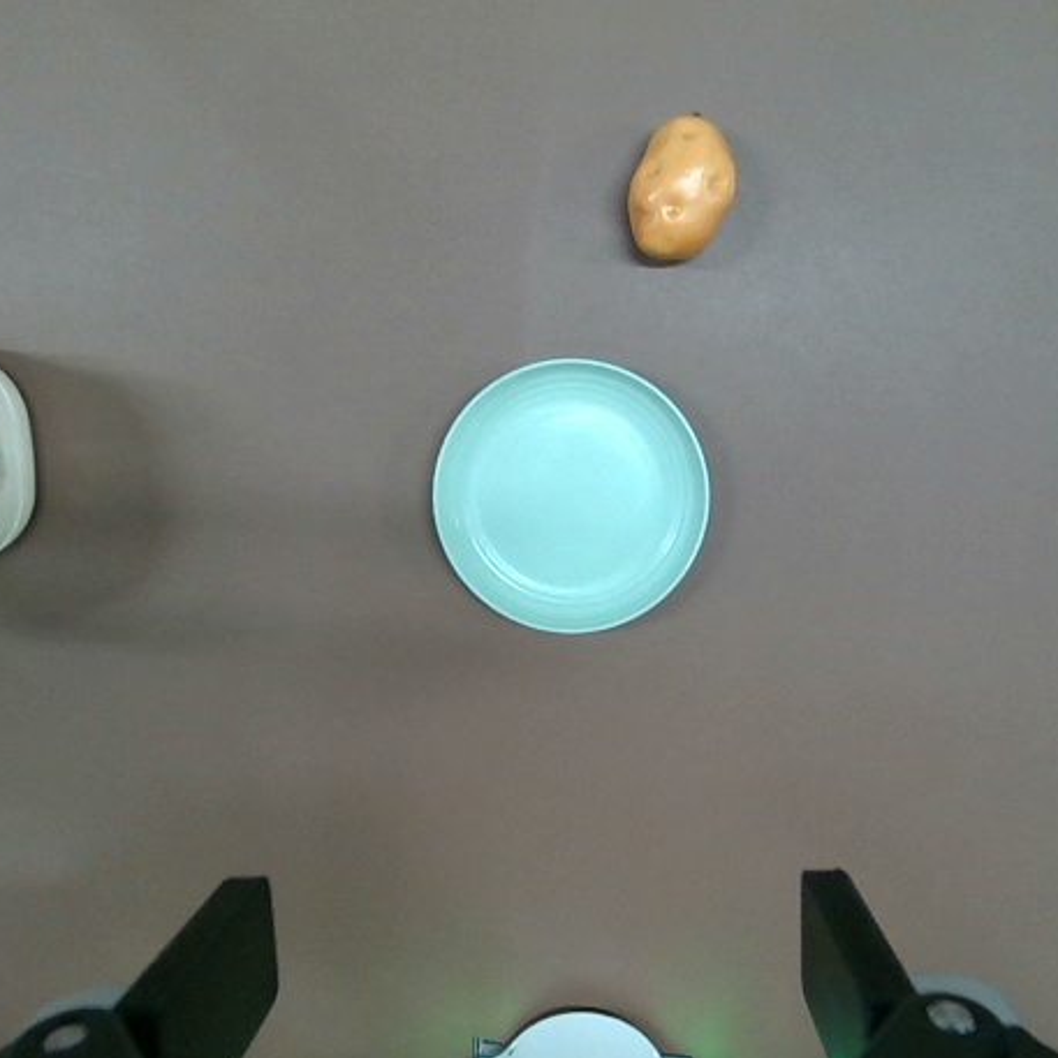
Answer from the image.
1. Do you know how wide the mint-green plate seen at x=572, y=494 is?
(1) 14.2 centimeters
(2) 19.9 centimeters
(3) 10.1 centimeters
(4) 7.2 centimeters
2
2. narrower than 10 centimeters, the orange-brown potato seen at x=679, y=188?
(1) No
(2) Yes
2
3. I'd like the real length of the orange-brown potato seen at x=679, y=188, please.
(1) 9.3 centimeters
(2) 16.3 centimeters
1
